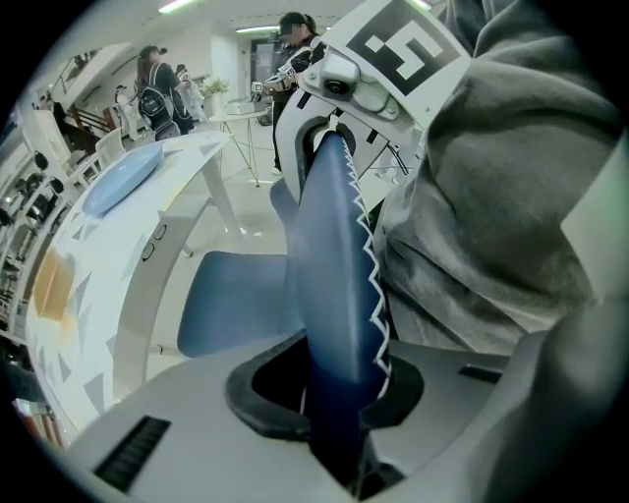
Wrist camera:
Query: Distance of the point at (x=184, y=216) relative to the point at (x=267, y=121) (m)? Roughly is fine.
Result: About 3.4 m.
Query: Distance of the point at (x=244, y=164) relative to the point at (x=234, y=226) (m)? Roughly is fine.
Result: About 1.4 m.
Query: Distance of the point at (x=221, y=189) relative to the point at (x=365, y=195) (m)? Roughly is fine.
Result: About 1.5 m.
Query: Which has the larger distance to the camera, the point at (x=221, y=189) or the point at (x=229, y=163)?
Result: The point at (x=229, y=163).
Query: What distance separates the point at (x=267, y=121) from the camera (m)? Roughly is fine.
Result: About 2.4 m.
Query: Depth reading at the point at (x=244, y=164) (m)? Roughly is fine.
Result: About 1.6 m.
